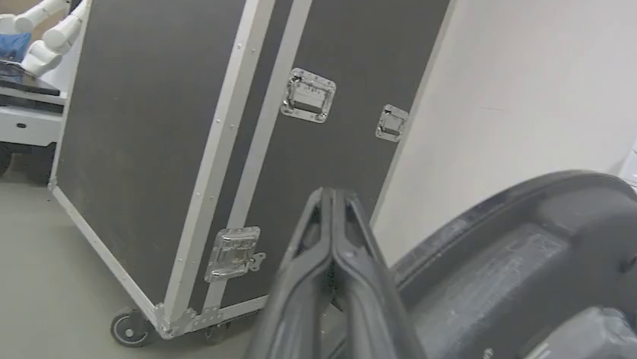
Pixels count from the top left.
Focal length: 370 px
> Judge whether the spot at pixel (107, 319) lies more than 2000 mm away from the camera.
no
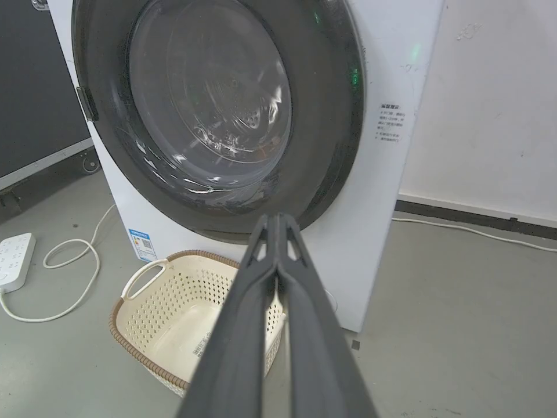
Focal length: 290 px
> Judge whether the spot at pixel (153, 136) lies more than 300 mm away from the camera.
yes
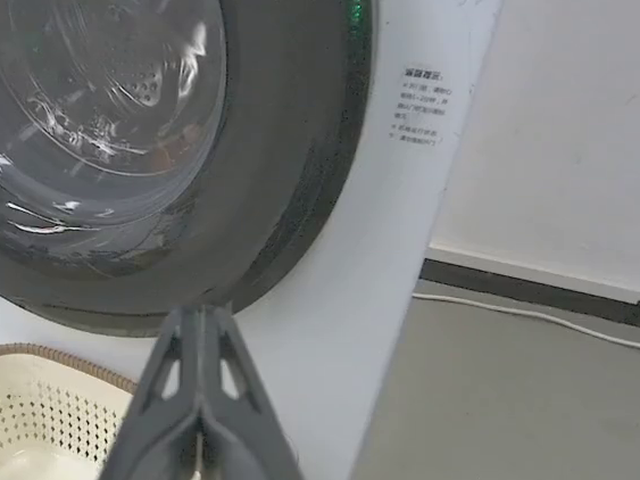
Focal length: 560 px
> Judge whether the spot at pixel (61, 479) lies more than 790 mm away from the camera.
no
